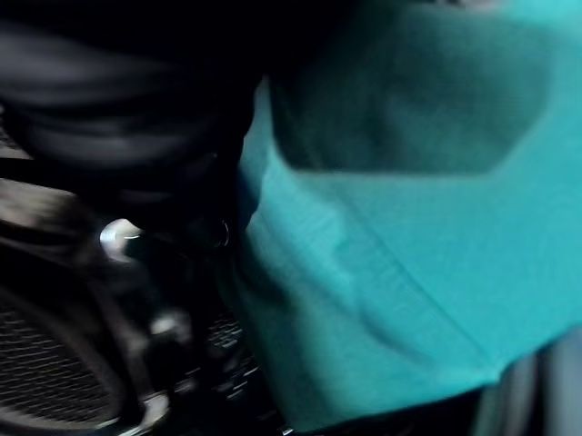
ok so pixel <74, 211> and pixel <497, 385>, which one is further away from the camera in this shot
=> Pixel <74, 211>.
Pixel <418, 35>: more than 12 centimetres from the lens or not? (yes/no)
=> No.
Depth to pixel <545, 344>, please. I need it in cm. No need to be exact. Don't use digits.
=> Seven centimetres.
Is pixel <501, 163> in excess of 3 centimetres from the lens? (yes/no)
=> Yes.
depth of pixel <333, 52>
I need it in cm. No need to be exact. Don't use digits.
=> Seven centimetres.
